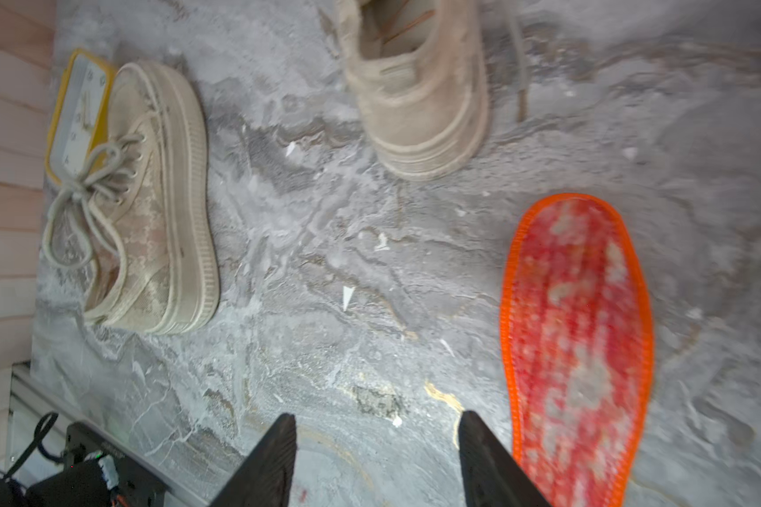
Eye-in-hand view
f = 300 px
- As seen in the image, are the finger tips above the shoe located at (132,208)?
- no
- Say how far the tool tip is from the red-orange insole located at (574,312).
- 14 centimetres
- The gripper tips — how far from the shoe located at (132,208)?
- 28 centimetres
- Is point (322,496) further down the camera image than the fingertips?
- yes
